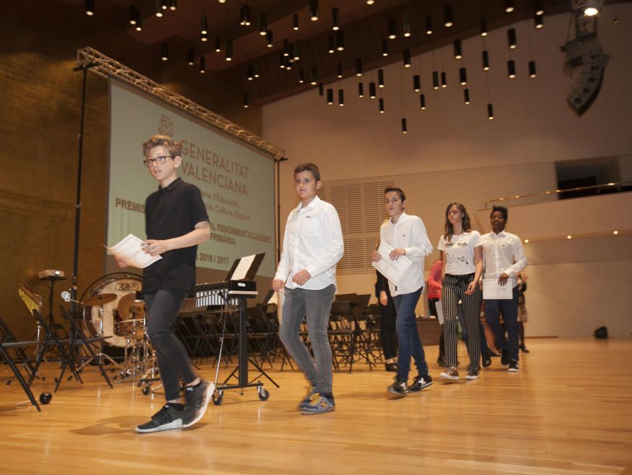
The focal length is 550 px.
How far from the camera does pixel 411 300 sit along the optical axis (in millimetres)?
3662

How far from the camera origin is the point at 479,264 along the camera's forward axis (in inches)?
171

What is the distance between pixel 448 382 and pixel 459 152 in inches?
427

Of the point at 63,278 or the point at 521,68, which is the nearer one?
the point at 63,278

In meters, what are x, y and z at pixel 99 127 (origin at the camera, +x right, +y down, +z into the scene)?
(-3.80, -1.93, 9.69)

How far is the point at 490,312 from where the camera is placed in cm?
525

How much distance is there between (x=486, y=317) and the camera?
5.32 meters

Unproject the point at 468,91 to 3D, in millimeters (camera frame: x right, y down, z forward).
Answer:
(3837, -3660, 13911)

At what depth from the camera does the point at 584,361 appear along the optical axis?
596cm

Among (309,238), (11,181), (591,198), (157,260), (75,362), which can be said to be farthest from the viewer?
(591,198)

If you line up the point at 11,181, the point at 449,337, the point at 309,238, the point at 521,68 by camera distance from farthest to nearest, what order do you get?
1. the point at 521,68
2. the point at 11,181
3. the point at 449,337
4. the point at 309,238

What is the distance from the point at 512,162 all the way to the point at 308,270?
1215cm

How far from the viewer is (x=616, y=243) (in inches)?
526

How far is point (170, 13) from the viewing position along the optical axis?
35.3 ft

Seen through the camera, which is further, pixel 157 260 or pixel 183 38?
pixel 183 38

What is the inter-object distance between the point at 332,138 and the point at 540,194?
18.2ft

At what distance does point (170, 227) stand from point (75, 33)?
28.7 feet

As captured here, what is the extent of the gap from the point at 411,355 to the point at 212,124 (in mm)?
7725

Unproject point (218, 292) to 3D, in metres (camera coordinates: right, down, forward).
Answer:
(-0.68, 0.38, 3.85)

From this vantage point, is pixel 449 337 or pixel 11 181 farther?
pixel 11 181

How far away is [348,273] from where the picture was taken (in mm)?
14378

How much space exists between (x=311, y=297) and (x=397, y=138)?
12153 mm

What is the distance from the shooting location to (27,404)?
11.7 feet
